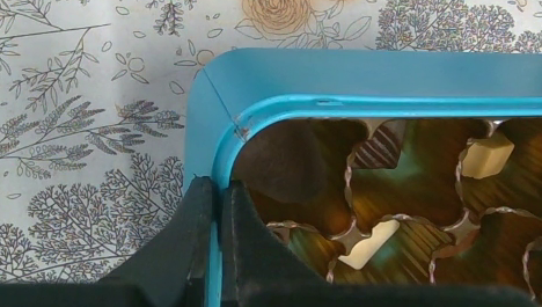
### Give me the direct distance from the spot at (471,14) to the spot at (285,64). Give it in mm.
183 mm

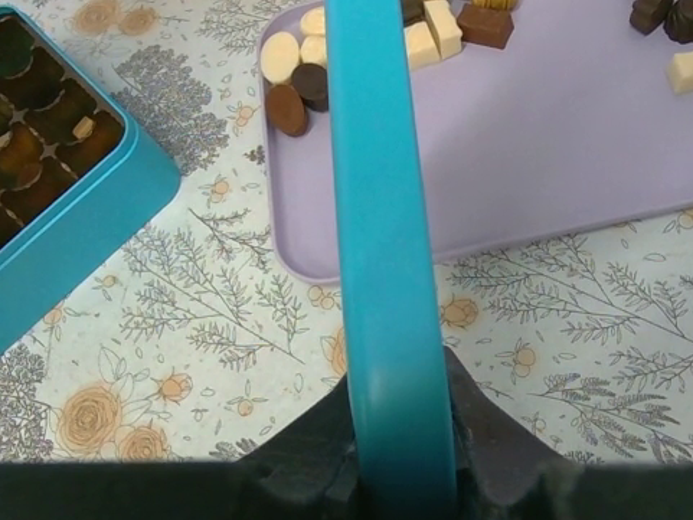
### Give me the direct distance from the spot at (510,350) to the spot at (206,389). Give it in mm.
176 mm

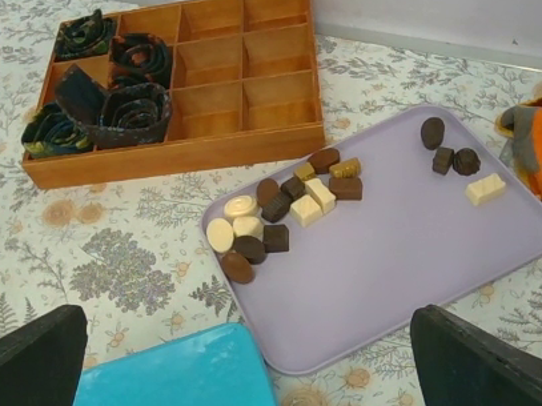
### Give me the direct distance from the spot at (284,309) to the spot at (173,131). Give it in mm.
248 mm

